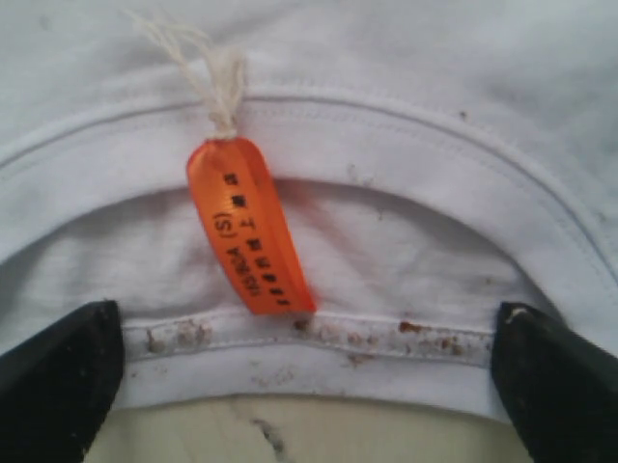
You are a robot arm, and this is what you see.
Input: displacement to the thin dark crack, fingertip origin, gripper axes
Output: 1.2 cm to the left, 3.0 cm down, 0.0 cm back
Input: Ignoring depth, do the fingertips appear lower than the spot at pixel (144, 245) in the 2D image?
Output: yes
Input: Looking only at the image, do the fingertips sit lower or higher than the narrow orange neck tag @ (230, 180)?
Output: lower
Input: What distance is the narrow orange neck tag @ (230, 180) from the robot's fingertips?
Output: 5.1 cm
